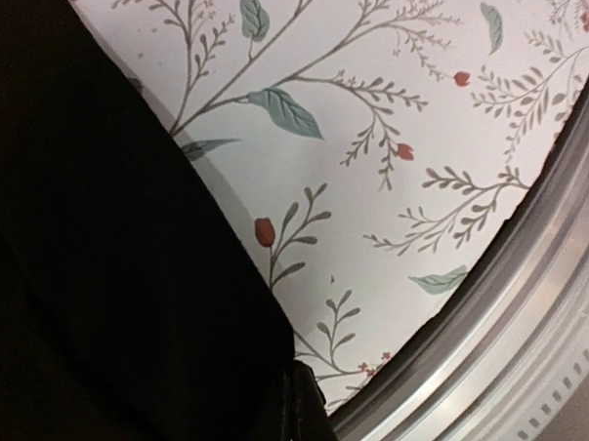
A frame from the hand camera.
Of the point at (380, 434) and the black hem at (127, 273), the one with the larger depth is the point at (380, 434).
